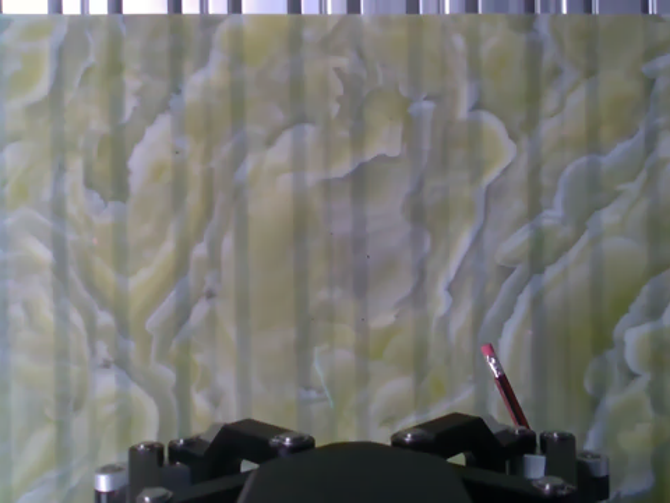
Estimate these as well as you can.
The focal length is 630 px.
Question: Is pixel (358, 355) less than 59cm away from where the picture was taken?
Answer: Yes

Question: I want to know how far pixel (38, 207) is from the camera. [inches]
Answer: Close to 16.6in.

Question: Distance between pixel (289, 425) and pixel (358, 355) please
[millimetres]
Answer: Roughly 65mm.

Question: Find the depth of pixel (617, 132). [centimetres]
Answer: The depth is 41.1cm.

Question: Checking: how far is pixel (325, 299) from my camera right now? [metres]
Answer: Close to 0.419m.

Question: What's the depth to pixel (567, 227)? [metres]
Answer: It's about 0.413m away.

